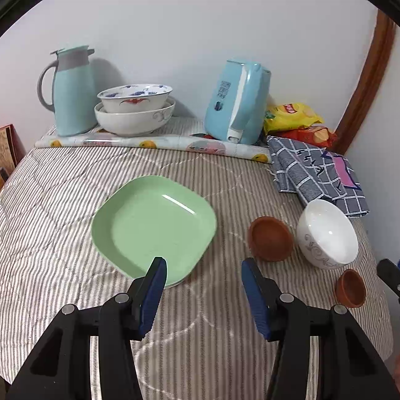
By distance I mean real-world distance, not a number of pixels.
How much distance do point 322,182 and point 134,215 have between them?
0.382 meters

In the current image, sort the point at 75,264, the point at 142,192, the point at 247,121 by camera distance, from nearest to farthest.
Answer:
the point at 75,264
the point at 142,192
the point at 247,121

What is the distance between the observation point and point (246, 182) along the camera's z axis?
14.33 inches

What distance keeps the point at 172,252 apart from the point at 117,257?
7.1 cm

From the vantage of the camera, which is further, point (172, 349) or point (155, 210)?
point (155, 210)

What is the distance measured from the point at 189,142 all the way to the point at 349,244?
0.365 metres

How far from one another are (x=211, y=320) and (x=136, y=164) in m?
0.300

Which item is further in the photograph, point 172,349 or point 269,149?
point 269,149

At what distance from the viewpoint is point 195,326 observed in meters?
0.185

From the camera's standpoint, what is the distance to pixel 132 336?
57mm

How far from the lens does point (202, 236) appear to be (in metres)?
0.245

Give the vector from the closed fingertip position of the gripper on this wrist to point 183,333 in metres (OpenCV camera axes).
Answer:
(-0.023, 0.108, 0.050)

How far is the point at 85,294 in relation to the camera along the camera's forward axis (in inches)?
7.32

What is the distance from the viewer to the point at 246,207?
320mm

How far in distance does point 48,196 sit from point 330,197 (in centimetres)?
57.5

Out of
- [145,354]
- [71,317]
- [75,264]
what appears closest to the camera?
[71,317]

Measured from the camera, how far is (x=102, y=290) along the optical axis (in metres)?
0.195

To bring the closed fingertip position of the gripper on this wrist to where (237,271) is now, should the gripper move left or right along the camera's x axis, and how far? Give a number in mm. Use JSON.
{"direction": "right", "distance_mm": 48}

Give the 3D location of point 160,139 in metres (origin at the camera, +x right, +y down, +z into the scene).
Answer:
(-0.083, -0.129, 0.380)

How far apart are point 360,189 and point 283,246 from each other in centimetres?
32.8

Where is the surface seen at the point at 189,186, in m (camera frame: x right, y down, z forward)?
(-0.018, -0.023, 0.332)

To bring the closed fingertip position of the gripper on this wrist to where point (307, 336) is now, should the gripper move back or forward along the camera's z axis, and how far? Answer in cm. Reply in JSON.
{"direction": "back", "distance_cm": 8.1}

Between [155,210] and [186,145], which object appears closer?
[155,210]

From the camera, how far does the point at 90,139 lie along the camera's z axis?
363mm

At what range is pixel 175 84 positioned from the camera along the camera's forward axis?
460 mm

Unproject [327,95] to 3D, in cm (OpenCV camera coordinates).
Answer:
(41.7, -36.0, 45.2)

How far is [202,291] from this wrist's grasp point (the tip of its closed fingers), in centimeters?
11.3
